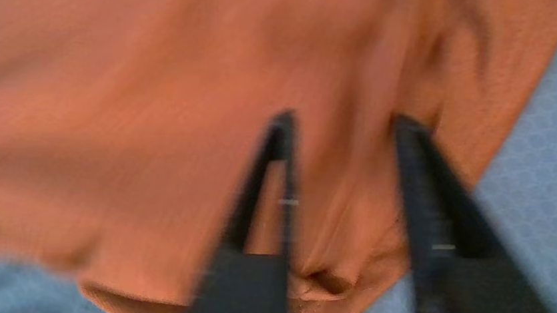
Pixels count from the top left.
the brown cloth near [145, 53] z-depth: 17.7 centimeters.
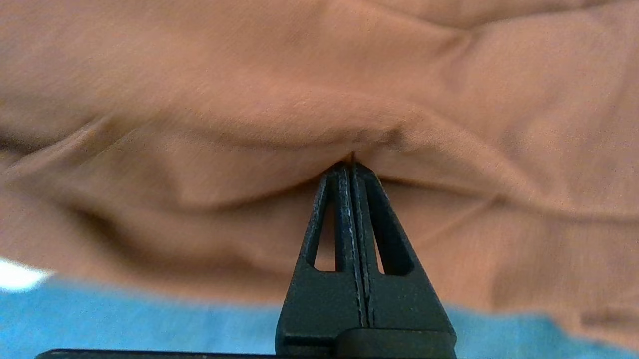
point [285, 277] z-depth: 15.7 centimeters.
